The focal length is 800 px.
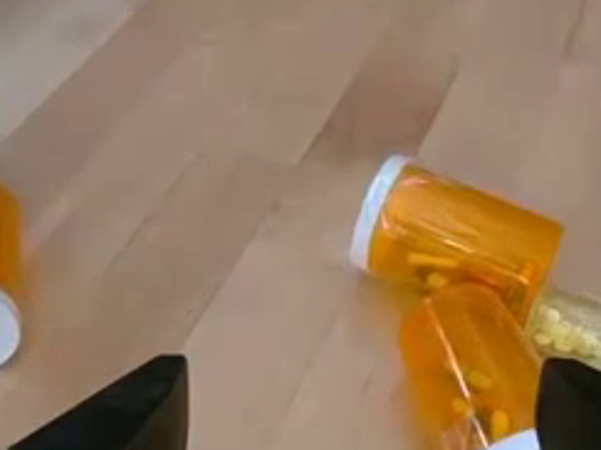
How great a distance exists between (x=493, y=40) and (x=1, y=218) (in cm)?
27.2

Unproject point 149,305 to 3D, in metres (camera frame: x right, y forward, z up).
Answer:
(-0.059, 0.311, -0.032)

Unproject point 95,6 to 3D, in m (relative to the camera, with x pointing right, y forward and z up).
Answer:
(-0.122, 0.480, 0.129)

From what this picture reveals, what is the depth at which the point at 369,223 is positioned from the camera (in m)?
0.294

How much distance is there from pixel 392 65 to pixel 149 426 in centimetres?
35.7

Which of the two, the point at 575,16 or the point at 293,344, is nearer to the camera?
the point at 293,344

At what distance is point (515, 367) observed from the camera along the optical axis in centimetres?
24.4

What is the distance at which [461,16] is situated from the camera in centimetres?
45.6

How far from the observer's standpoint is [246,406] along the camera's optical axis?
0.276m

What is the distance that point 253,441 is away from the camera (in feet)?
0.869

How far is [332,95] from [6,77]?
17.5cm

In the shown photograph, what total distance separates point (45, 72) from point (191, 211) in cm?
14.4

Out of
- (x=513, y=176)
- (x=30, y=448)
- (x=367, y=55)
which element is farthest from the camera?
(x=367, y=55)

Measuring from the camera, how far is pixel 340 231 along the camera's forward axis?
1.105 ft

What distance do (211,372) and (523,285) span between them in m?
0.114

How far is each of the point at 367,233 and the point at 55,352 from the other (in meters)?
0.124

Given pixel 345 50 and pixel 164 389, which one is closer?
pixel 164 389

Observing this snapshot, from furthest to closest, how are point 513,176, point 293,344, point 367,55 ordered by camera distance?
1. point 367,55
2. point 513,176
3. point 293,344

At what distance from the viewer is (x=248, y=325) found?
0.302 meters

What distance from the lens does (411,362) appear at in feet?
0.900

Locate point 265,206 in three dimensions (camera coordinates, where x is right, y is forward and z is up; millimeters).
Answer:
(-15, 349, 8)

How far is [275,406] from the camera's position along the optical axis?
10.84 inches

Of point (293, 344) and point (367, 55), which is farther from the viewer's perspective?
point (367, 55)
